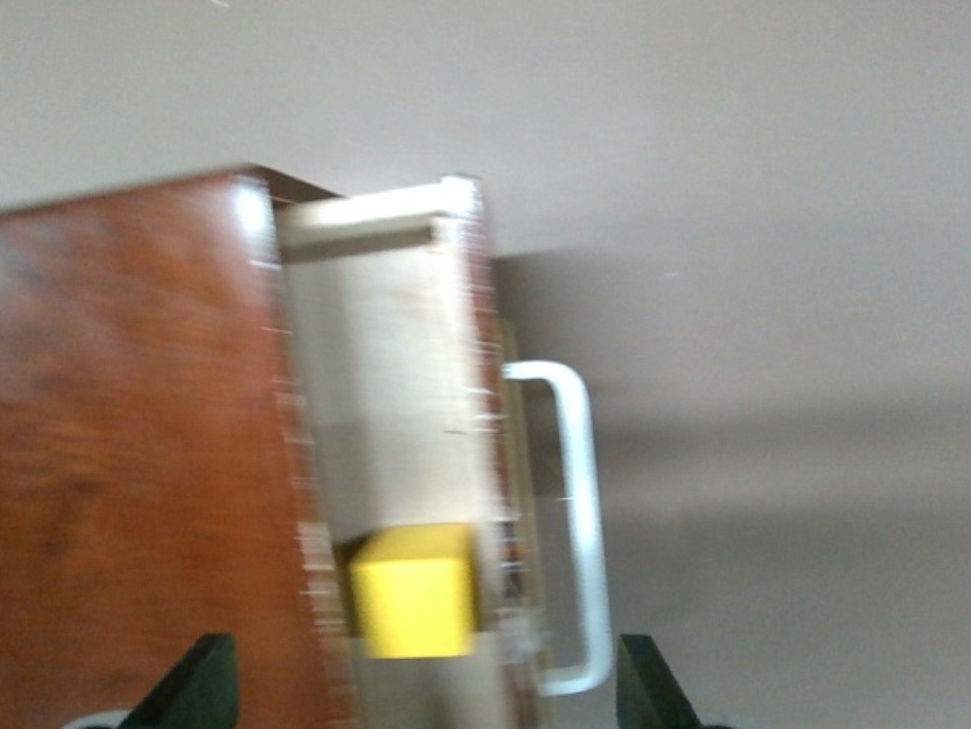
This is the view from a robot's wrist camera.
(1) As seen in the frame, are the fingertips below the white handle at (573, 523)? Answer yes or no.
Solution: Yes
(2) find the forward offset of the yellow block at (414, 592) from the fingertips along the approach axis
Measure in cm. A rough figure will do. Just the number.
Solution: 13
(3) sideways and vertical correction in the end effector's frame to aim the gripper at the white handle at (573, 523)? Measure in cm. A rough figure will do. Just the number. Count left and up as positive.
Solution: -8, -5
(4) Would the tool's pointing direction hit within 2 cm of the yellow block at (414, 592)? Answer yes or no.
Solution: No
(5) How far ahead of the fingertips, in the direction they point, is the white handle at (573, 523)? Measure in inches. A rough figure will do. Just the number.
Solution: 12
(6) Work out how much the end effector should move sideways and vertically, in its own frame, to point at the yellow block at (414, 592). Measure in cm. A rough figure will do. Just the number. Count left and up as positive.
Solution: 2, -4
